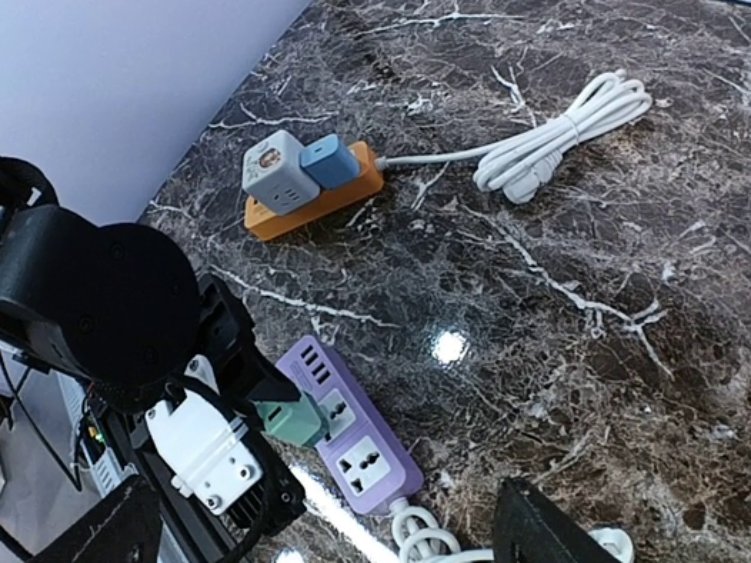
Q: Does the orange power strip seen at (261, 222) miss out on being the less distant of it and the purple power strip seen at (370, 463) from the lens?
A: Yes.
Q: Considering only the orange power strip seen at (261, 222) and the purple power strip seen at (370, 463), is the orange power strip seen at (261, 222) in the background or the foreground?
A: The background.
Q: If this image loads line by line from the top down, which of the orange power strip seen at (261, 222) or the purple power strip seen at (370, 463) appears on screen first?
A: The orange power strip.
